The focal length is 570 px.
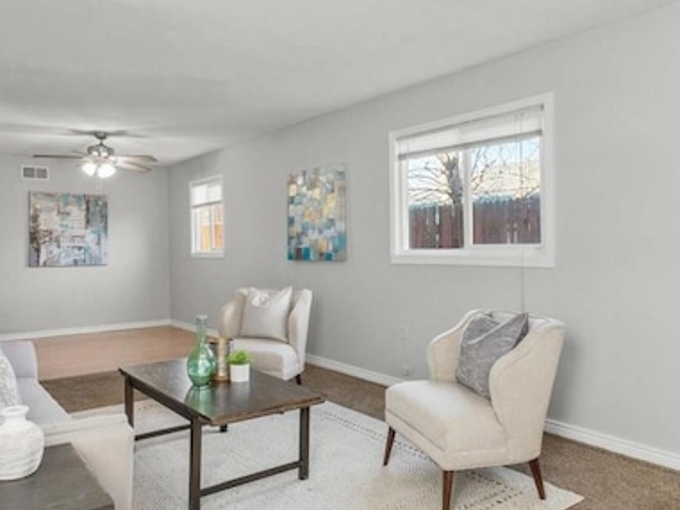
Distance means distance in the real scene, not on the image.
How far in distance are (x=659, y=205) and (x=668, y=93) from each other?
601 mm

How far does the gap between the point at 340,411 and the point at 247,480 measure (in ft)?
4.57

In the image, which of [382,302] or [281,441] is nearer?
[281,441]

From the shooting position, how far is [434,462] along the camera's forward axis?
2.80 m

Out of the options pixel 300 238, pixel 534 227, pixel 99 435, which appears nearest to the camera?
pixel 99 435

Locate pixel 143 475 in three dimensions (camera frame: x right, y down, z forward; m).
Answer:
(-1.03, 1.15, 2.91)

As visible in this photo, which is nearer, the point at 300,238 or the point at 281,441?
the point at 281,441

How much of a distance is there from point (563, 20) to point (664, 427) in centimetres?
233

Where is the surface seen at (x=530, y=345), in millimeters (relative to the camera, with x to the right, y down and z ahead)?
(884, 418, 2651)

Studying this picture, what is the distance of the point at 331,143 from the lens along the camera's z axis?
5.36 metres

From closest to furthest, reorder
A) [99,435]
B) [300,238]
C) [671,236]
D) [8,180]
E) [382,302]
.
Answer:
[99,435] → [671,236] → [382,302] → [300,238] → [8,180]

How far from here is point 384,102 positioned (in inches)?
188

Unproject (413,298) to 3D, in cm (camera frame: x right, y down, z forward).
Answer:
(58, 35, 455)

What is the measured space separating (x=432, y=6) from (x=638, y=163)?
4.72ft

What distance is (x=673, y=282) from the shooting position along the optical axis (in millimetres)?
3080

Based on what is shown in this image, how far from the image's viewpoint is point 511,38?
11.6ft

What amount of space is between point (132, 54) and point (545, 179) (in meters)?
2.83

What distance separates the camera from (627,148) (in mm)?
3258

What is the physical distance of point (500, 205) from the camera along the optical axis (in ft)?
13.0

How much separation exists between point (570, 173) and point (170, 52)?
2.69 m

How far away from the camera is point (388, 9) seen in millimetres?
3106

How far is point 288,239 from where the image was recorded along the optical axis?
592 centimetres

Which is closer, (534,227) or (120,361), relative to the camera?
(534,227)
